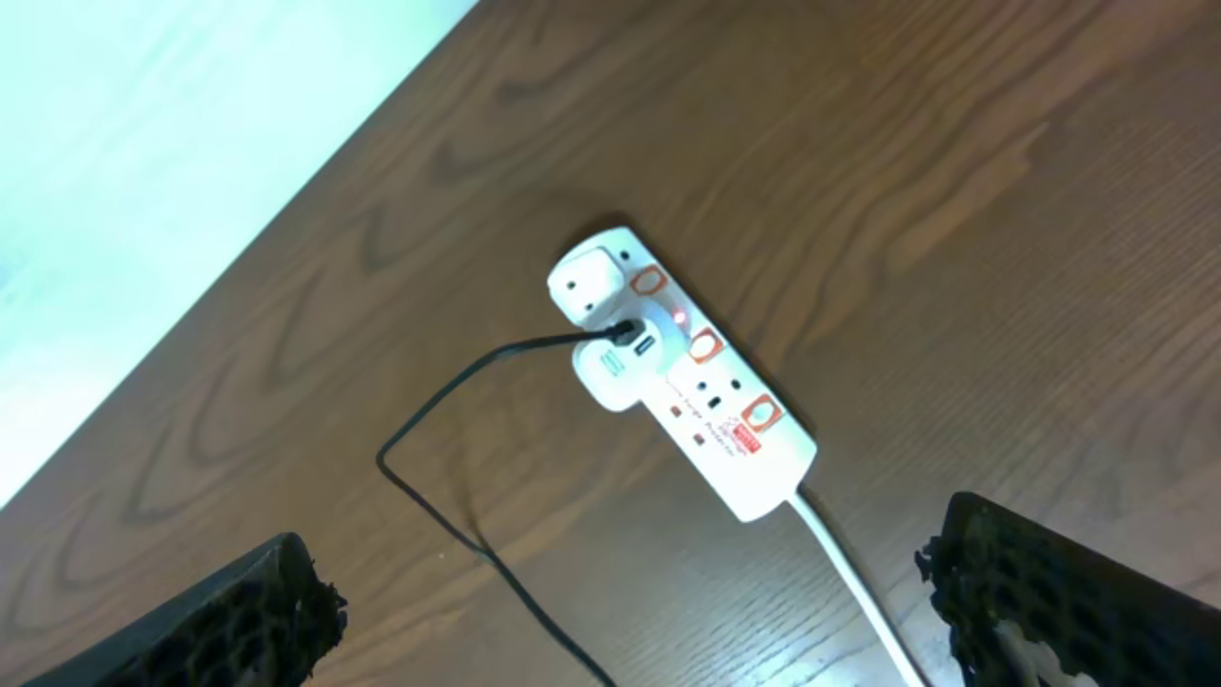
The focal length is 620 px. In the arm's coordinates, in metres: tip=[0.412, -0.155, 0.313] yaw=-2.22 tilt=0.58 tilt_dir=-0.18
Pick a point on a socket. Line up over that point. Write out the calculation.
Socket: at (687, 399)
Spot straight below the gripper: (745, 435)
Error right in the image ≈ -0.035 m
Error up in the image ≈ 0.023 m
Image right, in the arm's axes = (cos(yaw), sin(yaw)) = (cos(-2.22), sin(-2.22)) = (-0.605, -0.797)
Image up, in the arm's axes = (-sin(yaw), cos(yaw)) = (0.797, -0.605)
Move = error right × image right + error up × image up = -0.035 × (-0.605, -0.797) + 0.023 × (0.797, -0.605) = (0.040, 0.014) m
New position = tip + move = (0.412, -0.155) + (0.040, 0.014) = (0.452, -0.141) m
Length of the move = √(0.040² + 0.014²) = 0.042 m
Lined up before the move (within 0.02 m)? 0.042 ≥ 0.02, so no
